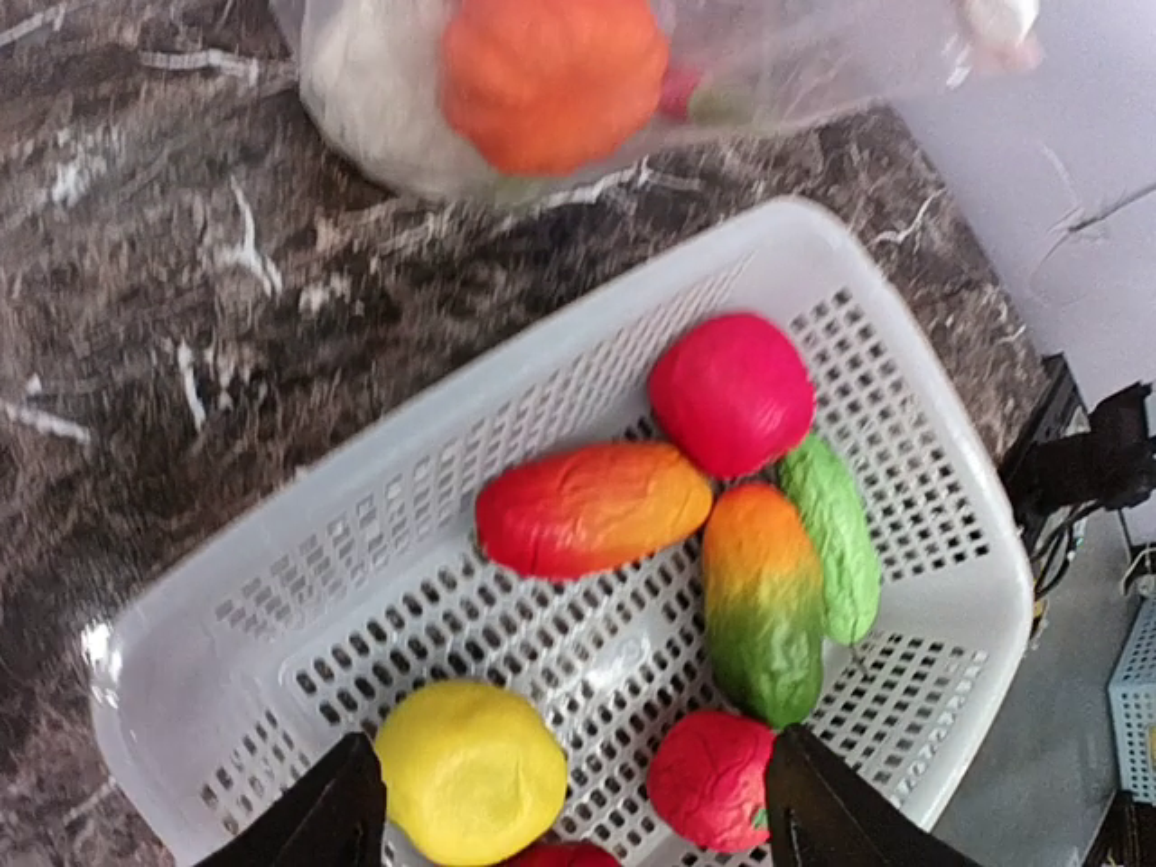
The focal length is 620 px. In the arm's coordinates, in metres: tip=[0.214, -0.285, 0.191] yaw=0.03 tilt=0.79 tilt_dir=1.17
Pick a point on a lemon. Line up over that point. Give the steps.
Lemon: at (472, 759)
Where the gripper would land: (432, 681)
Error right in the picture ≈ 0.010 m
Error up in the picture ≈ -0.025 m
Picture right, in the arm's axes = (cos(yaw), sin(yaw)) = (cos(0.03), sin(0.03)) = (1.000, 0.030)
Picture up, in the arm's axes = (-sin(yaw), cos(yaw)) = (-0.030, 1.000)
Move = error right · picture right + error up · picture up = 0.010 · (1.000, 0.030) + (-0.025) · (-0.030, 1.000) = (0.011, -0.025) m
Goal = tip + move = (0.214, -0.285) + (0.011, -0.025) = (0.225, -0.310) m
Distance to move = √(0.011² + (-0.025)²) = 0.027 m
Already lined up (within 0.02 m)? 0.027 ≥ 0.02, so no
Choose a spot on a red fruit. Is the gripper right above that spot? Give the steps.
Red fruit: at (732, 392)
Where the gripper would land: (432, 681)
Error right in the picture ≈ 0.119 m
Error up in the picture ≈ 0.116 m
Picture right, in the arm's axes = (cos(yaw), sin(yaw)) = (cos(0.03), sin(0.03)) = (1.000, 0.030)
Picture up, in the arm's axes = (-sin(yaw), cos(yaw)) = (-0.030, 1.000)
Move = error right · picture right + error up · picture up = 0.119 · (1.000, 0.030) + 0.116 · (-0.030, 1.000) = (0.116, 0.120) m
Goal = tip + move = (0.214, -0.285) + (0.116, 0.120) = (0.330, -0.165) m
Distance to move = √(0.116² + 0.120²) = 0.167 m
Lined up (within 0.02 m)? 0.167 ≥ 0.02, so no
